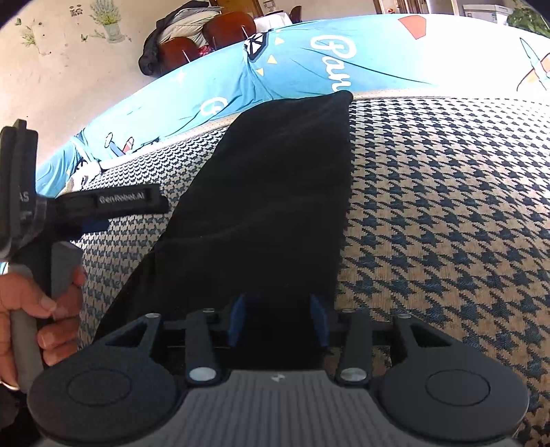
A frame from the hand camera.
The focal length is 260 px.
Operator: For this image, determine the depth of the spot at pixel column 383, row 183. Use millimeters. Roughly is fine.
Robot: about 237 mm
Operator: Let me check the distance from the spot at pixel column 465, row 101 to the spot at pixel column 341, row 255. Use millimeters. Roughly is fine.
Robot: about 394 mm
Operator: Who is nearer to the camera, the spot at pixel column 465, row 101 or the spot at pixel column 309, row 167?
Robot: the spot at pixel column 309, row 167
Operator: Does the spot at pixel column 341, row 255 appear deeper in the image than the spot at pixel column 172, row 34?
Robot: no
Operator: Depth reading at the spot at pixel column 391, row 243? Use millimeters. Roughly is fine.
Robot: about 183 mm
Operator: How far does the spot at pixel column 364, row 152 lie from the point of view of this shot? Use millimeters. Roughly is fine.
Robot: about 281 mm
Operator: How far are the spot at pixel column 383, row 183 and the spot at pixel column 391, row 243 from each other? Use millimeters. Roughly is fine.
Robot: about 82 mm
